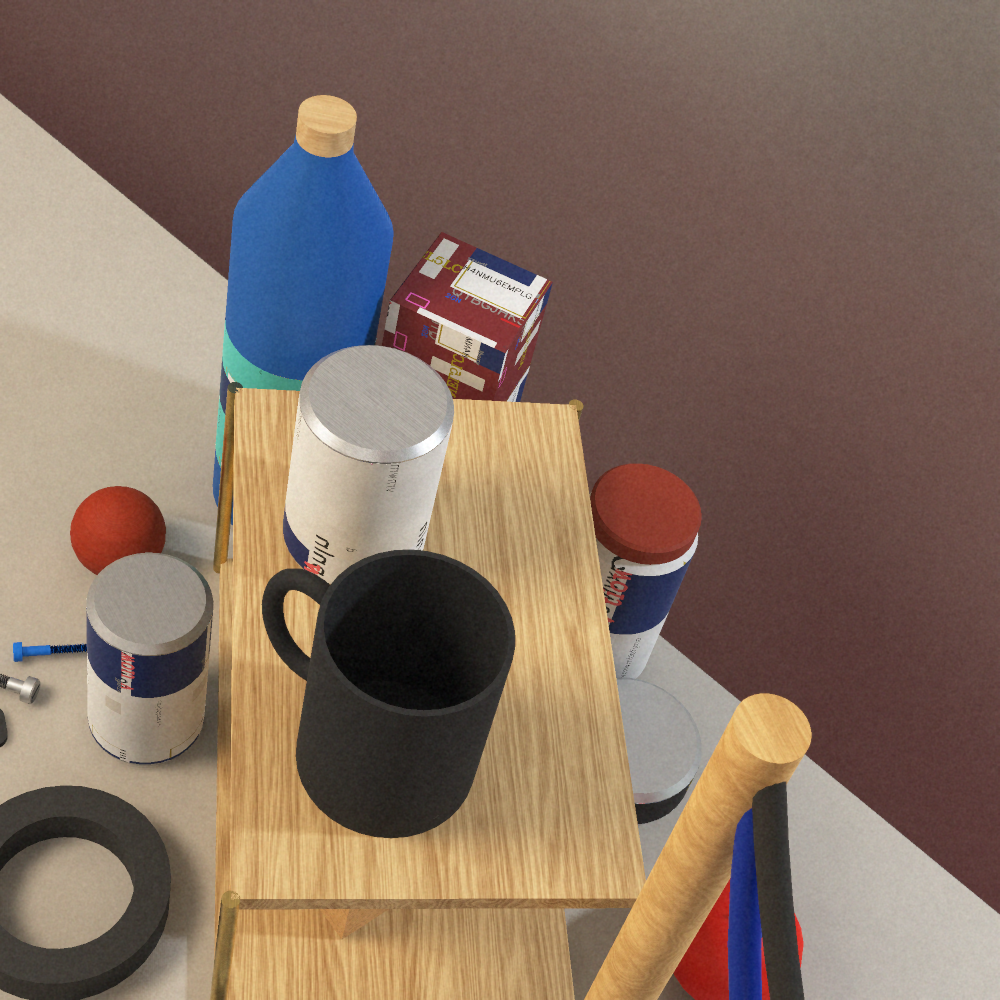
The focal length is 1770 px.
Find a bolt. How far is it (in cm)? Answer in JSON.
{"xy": [44, 650], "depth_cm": 103.7}
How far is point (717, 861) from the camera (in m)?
0.677
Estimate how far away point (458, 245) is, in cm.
102.5
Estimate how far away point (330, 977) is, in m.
0.941
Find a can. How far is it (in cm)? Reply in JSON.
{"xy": [147, 657], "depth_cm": 92.1}
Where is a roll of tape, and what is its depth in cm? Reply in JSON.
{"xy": [134, 926], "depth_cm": 92.6}
